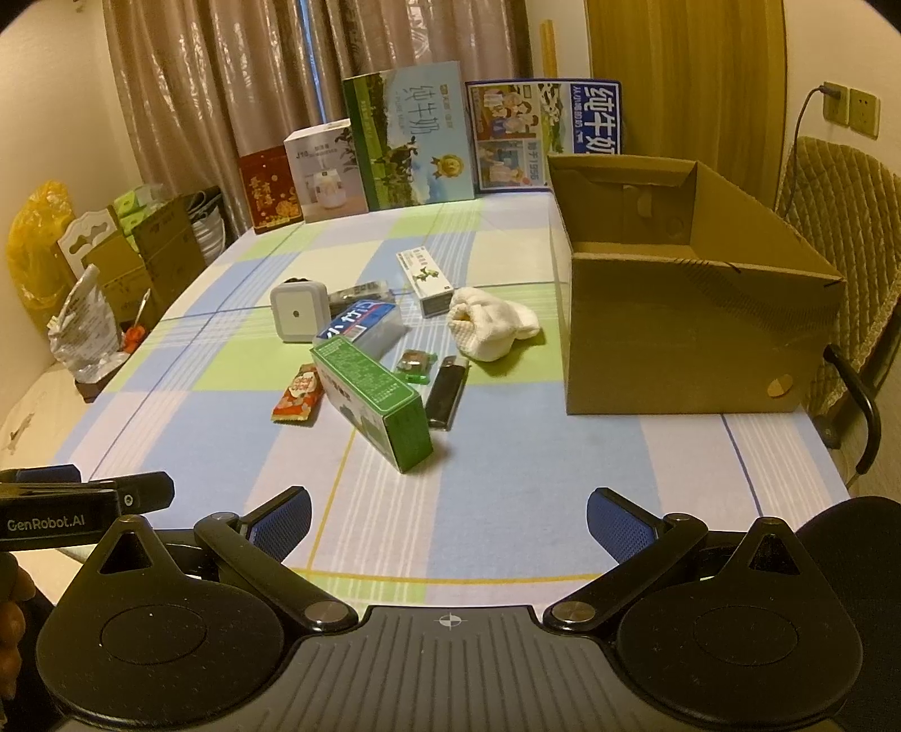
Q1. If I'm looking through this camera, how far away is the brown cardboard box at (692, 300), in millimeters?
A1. Depth: 229 millimeters.

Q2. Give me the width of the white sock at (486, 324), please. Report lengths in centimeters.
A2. Around 6.7 centimeters across.

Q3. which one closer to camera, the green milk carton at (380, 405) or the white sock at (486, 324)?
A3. The green milk carton is closer.

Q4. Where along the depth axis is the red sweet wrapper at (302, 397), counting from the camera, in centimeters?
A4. The camera is 34.7 centimeters from the red sweet wrapper at (302, 397).

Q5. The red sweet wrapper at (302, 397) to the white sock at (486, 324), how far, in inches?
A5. Straight line: 6.6 inches.

